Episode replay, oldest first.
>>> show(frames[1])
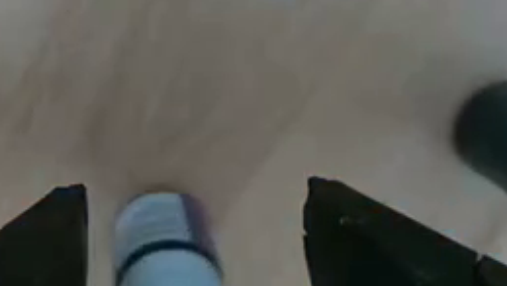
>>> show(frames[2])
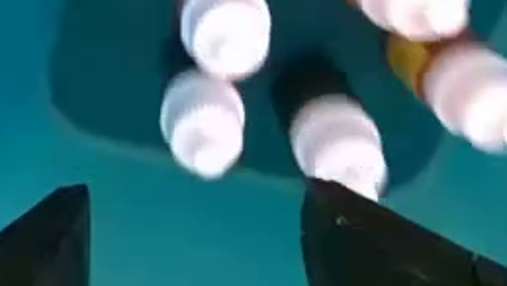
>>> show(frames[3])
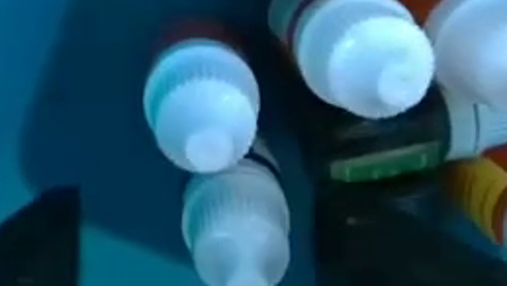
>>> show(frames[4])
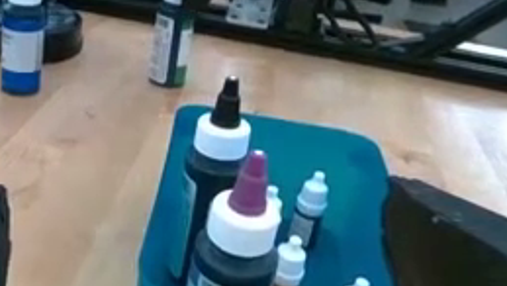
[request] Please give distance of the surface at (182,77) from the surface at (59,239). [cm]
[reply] 26.9 centimeters.
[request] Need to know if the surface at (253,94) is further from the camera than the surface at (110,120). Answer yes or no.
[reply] Yes.
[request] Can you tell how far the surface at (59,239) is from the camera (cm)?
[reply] 38.3 centimeters.
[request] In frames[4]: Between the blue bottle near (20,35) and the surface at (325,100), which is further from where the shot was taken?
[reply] The surface at (325,100).
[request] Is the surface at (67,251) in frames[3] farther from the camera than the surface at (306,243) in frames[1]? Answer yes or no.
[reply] No.
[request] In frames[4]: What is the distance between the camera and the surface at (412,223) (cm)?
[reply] 10.3 centimeters.
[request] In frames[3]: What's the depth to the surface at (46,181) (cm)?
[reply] 12.9 centimeters.
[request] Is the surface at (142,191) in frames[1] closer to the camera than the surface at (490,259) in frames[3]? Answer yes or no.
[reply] No.
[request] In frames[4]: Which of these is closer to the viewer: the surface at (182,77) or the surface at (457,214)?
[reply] The surface at (457,214).
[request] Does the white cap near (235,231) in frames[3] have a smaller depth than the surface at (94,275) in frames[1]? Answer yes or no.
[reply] Yes.
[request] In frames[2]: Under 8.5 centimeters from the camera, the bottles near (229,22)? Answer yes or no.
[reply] No.
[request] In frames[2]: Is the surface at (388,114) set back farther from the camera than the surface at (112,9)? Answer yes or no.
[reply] Yes.
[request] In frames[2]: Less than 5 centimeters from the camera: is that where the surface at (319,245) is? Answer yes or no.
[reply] No.
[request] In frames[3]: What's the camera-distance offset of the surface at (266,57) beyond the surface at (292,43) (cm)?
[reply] 2.3 centimeters.
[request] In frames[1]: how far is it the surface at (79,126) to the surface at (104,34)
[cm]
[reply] 1.9 centimeters.
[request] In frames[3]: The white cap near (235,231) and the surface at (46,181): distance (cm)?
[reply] 5.2 centimeters.
